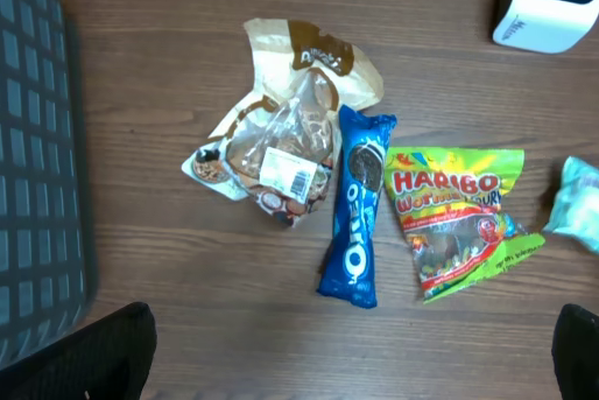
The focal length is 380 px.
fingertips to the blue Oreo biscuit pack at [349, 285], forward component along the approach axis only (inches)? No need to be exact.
8

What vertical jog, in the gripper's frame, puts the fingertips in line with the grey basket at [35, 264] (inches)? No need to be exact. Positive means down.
4

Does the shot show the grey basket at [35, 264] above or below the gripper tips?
above

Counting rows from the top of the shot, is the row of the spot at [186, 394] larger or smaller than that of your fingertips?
larger

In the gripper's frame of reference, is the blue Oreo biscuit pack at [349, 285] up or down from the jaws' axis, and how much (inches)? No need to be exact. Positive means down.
6

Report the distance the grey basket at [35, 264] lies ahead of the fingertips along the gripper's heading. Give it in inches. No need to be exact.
6

